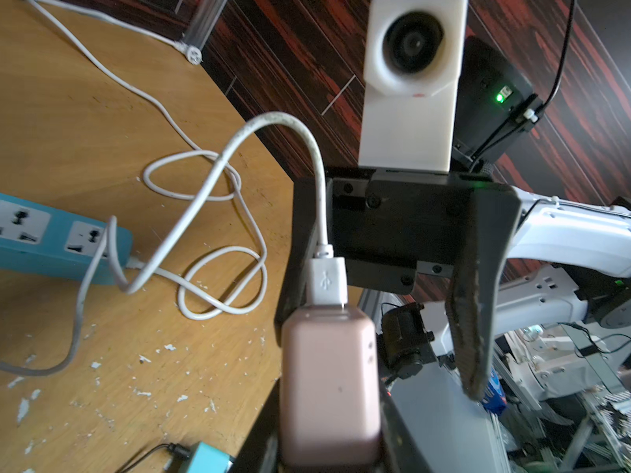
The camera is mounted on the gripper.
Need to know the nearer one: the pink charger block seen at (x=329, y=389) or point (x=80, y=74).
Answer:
the pink charger block seen at (x=329, y=389)
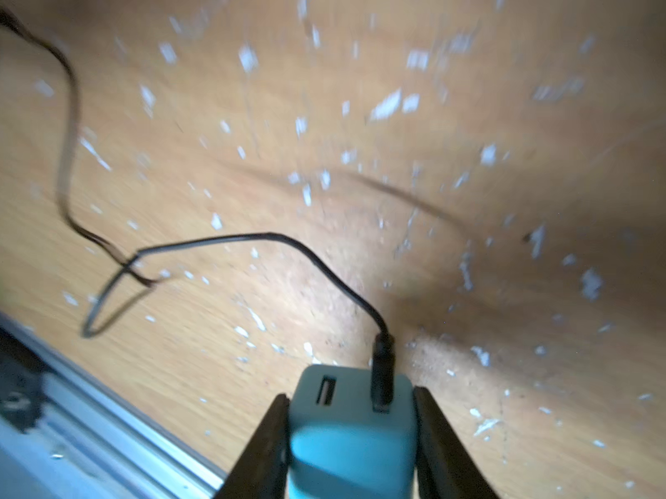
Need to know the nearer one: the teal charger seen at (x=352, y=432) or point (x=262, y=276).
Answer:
the teal charger seen at (x=352, y=432)
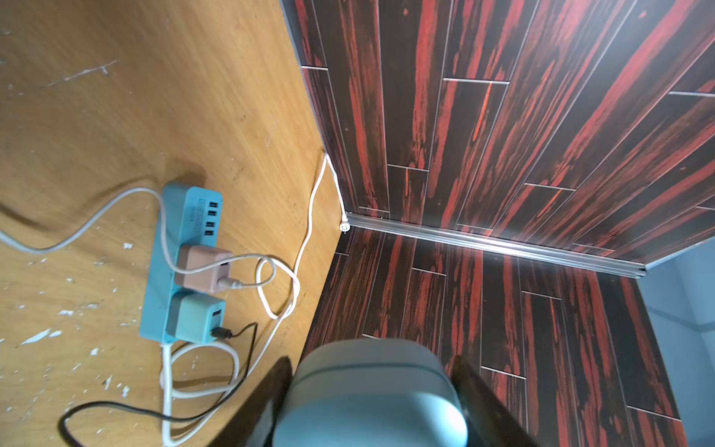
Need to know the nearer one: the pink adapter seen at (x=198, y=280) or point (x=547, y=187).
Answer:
the pink adapter seen at (x=198, y=280)
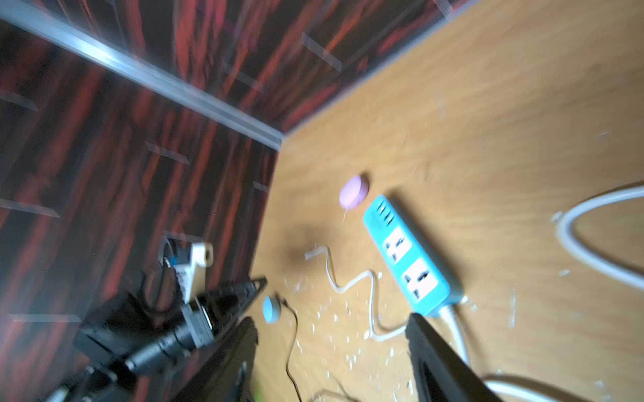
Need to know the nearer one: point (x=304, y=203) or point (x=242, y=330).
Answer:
point (x=242, y=330)
